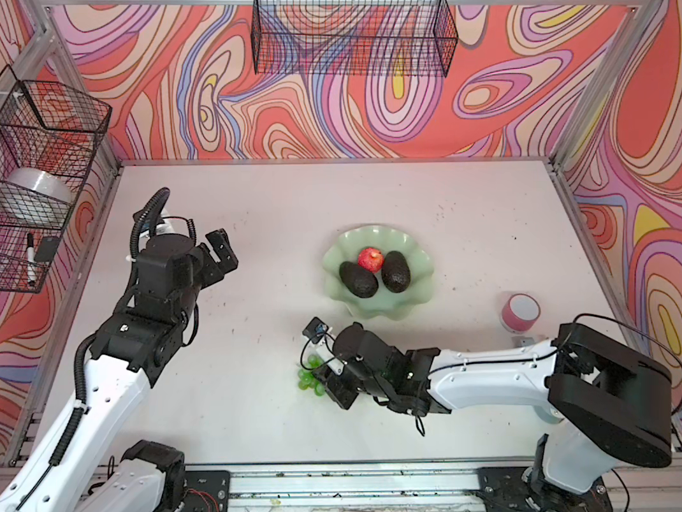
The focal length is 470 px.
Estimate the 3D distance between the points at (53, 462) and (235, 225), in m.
0.705
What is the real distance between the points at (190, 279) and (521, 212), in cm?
85.6
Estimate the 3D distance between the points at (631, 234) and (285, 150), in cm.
82.8
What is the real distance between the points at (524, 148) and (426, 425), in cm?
80.2
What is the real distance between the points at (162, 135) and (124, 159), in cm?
14.9
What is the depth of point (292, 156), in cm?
127.0
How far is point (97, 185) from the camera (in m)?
1.210
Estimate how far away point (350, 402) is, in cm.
76.6
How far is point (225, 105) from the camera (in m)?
1.148
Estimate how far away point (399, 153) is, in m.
1.274
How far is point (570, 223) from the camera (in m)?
1.126
